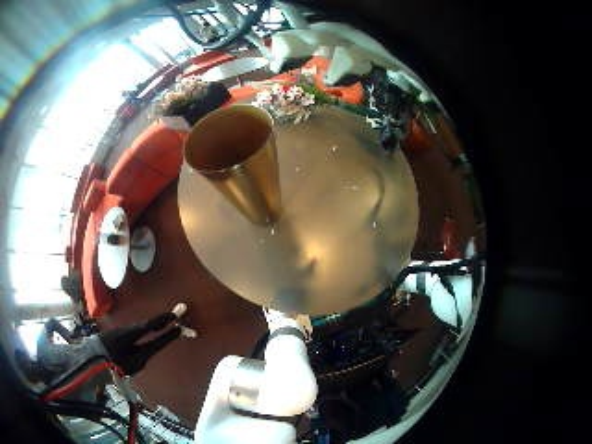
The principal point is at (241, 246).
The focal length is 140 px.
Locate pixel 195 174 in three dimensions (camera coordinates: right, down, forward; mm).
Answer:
(-170, -270, 471)

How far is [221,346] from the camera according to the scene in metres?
1.200

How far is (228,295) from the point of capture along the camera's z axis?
1.211 meters

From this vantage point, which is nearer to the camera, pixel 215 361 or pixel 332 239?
pixel 332 239

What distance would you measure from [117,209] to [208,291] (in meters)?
1.315

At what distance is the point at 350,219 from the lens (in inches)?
12.33

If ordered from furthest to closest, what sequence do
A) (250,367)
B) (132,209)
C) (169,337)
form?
(132,209)
(169,337)
(250,367)

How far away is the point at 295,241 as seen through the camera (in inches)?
14.13

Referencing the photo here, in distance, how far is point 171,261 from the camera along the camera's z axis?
1.428 m

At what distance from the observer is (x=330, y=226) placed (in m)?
0.331

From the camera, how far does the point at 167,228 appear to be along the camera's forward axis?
1.474 meters

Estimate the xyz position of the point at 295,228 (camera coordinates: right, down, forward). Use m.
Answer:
(0.149, -0.049, 0.360)

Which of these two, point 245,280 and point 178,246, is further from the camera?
point 178,246

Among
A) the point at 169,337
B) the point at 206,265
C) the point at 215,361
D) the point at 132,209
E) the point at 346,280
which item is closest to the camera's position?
the point at 346,280

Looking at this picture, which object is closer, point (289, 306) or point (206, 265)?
point (289, 306)

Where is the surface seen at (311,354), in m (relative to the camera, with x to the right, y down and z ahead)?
(0.261, 0.396, 0.386)

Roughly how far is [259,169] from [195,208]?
0.373 meters

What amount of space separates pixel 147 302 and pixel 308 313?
1.927 metres

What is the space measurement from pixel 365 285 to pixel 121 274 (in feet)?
5.604

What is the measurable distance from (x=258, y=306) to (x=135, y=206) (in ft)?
5.828

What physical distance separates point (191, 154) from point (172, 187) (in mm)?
1665

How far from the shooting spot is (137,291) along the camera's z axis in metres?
1.592

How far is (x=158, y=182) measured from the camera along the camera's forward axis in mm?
1342
